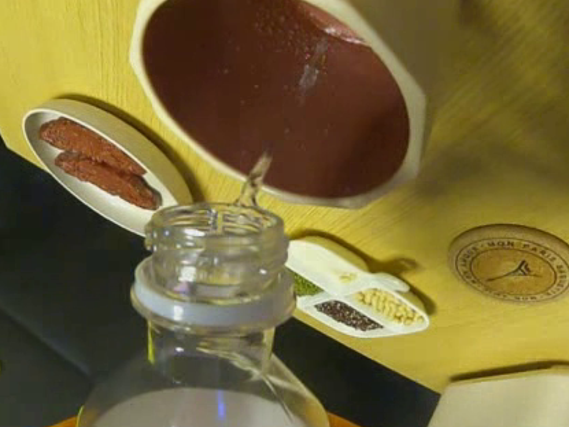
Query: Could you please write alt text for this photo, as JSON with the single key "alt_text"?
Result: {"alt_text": "Clear liquid being poured from a cup with a reddish-brown inside into an open clear bottle, with small dishes of food on a wooden surface behind."}
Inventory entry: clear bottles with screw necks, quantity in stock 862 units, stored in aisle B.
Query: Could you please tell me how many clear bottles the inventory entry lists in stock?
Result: The inventory entry lists 862 units in stock.
Query: How far apart, point to point, are the thin trickle seen at <258, 175> and pixel <39, 83>, in millimetres?
Result: 353
Query: Estimate depth: the cream cup seen at <279, 87>. Give it in millimetres.
Result: 150
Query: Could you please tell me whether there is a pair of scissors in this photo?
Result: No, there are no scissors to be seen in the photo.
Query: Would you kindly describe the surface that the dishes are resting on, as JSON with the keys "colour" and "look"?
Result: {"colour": "yellowish tan", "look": "wood grain"}
